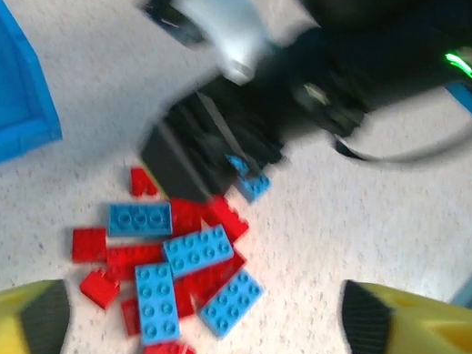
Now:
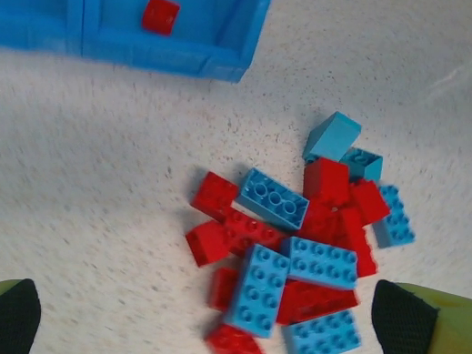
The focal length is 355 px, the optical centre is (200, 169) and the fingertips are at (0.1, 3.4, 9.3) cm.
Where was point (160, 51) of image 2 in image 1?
out of view
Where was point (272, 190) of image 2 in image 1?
[136, 211]
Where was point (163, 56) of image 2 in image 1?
out of view
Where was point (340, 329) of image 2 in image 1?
[241, 290]
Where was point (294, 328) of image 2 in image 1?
[204, 312]
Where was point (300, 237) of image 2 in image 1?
[176, 236]
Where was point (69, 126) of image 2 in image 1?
out of view
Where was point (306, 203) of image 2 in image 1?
[168, 206]
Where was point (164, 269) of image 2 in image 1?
[77, 331]
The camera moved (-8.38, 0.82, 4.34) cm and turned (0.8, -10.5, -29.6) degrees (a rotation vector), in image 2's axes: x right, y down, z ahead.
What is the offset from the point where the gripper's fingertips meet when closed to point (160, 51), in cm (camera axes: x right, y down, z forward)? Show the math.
In image 1: out of view, so can't triangulate
Depth ≈ 31.3 cm
Right of the camera = (x - centre x) · depth / focal length = (160 - 200) · 31.3 / 355 = -3.5 cm
Down from the camera = (y - centre y) · depth / focal length = (51 - 169) · 31.3 / 355 = -10.4 cm
From the fingertips = (right, down, depth) - fingertips = (-3.5, -10.4, 31.3) - (0.1, 3.4, 9.3) = (-3.6, -13.8, 22.0) cm
Between the fingers? no
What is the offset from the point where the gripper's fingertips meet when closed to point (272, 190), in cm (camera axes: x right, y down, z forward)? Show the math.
In image 1: (136, 211)
Lens distortion: small
Corrected for the turn = (136, 211) rotated by (-0.8, 10.5, 29.6) degrees = (186, 195)
Shift in x = 186 - 272 = -86 px
Pixels from centre = 186 - 200 = -14 px
Depth = (focal length · move right - pixels from centre · move ahead) / shift = (355 · (-8.38) - (-14) · 4.34) / (-86) = (-2974.9 - (-60.76)) / (-86) = -2914.14 / (-86) = 33.9 cm
Right of the camera = (x - centre x) · depth / focal length = (272 - 200) · 33.9 / 355 = 6.9 cm
Down from the camera = (y - centre y) · depth / focal length = (190 - 169) · 33.9 / 355 = 2.0 cm
From the fingertips = (right, down, depth) - fingertips = (6.9, 2.0, 33.9) - (0.1, 3.4, 9.3) = (6.8, -1.4, 24.6) cm
Between the fingers? no
